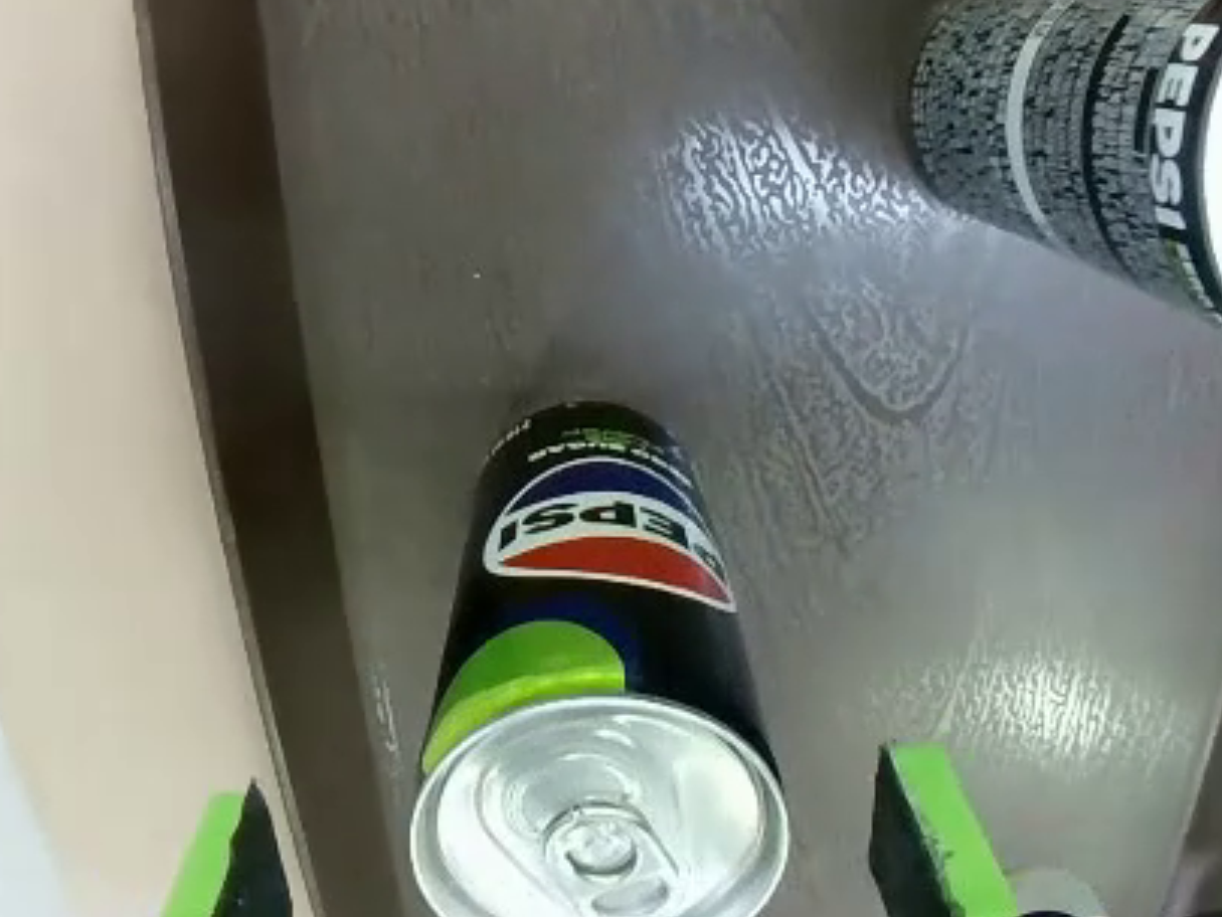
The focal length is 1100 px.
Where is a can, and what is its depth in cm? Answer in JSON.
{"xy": [598, 815], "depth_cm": 14.2}
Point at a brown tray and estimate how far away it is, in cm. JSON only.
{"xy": [1108, 453], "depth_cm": 24.9}
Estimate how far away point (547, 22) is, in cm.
21.4
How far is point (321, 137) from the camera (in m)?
0.222
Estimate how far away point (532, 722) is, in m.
0.137
